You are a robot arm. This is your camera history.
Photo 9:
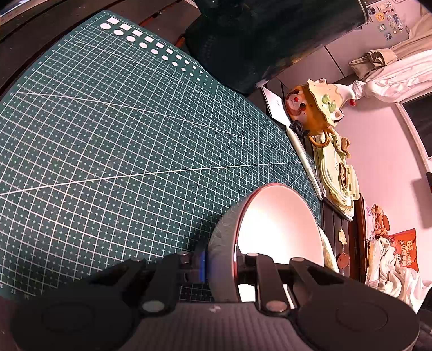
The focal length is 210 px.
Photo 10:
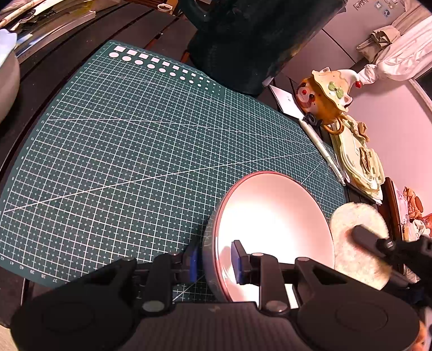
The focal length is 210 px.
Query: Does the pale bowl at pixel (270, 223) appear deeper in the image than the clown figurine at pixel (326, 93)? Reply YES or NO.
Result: NO
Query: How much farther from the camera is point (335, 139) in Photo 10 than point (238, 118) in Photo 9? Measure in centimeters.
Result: 11.7cm
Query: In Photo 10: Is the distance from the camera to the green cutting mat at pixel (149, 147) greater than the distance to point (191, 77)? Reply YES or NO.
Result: NO
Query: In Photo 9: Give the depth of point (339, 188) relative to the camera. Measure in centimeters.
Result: 40.1cm
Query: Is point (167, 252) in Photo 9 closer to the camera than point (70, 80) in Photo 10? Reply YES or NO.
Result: YES
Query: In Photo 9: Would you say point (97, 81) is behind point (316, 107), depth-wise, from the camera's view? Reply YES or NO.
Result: NO
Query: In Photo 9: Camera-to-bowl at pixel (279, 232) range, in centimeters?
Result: 16.5cm
